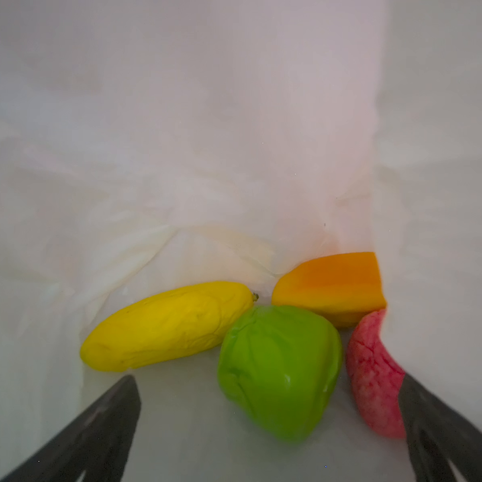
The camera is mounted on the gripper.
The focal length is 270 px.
Q1. Which way does the wrinkled yellow oblong fruit at 177,323 slide in the picture if it's pulled away from the cracked pink-red round fruit at 375,374, right or left?
A1. left

Q2. If the cracked pink-red round fruit at 375,374 were moved slightly leftward in the frame, would it get farther from the wrinkled yellow oblong fruit at 177,323 in the image?
A2. no

